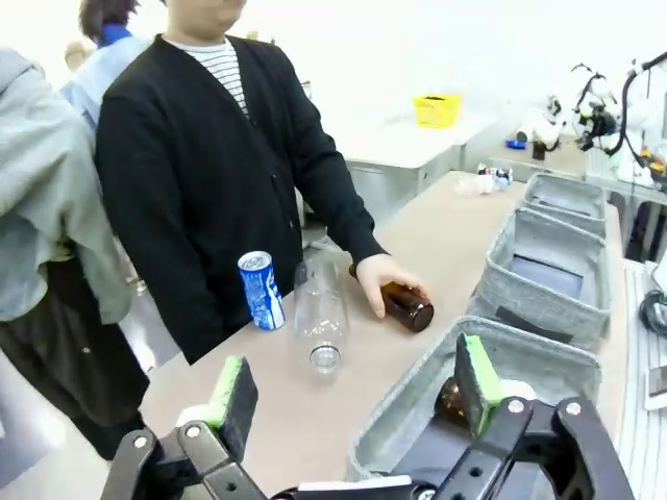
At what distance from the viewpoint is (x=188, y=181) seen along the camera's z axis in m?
0.559

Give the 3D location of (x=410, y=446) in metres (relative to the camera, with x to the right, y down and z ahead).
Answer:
(0.090, 0.227, 0.406)

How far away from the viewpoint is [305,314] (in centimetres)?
56.1

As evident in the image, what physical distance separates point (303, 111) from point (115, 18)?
95.5 cm

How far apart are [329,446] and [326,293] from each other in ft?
0.824

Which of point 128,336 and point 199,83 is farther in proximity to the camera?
point 128,336

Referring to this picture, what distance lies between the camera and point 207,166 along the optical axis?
22.13 inches

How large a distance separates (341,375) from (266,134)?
0.423 metres

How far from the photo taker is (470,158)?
3094mm

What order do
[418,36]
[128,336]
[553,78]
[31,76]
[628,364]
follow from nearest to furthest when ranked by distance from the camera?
[31,76] → [628,364] → [128,336] → [553,78] → [418,36]

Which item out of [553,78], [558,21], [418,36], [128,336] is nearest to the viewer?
[128,336]

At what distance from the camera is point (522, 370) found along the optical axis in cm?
46.8

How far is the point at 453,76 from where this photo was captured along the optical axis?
3.045 m

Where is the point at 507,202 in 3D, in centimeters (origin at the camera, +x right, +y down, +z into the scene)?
(49.4, -15.2, 99.8)

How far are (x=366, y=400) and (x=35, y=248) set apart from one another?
0.627 meters

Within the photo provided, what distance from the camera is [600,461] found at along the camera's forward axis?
6.4 centimetres

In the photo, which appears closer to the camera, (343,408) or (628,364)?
(343,408)

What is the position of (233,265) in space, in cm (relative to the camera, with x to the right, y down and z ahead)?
(-17.6, 1.6, 64.9)

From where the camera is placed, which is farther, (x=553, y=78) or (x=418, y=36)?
(x=418, y=36)

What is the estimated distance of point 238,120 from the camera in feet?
1.893

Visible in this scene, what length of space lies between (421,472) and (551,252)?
0.545 meters

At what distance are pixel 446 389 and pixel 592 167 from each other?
1898 millimetres

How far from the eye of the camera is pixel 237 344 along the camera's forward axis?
1.945 ft
